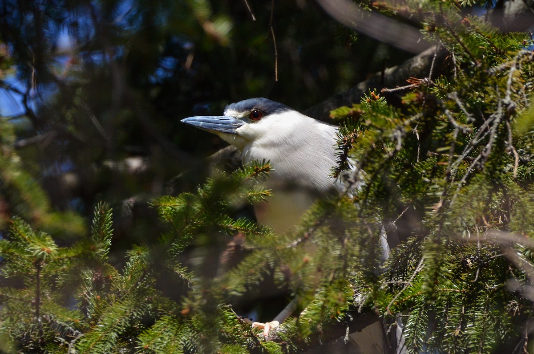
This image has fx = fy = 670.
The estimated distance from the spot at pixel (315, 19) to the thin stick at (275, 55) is 14 cm.
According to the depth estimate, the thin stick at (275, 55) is 84 cm from the camera.
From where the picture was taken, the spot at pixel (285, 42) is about 96 cm away.
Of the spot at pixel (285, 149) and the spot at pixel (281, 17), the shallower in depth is the spot at pixel (285, 149).
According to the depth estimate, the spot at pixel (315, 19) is 94 cm from the camera.
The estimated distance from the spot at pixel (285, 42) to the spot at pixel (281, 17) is 4 cm.
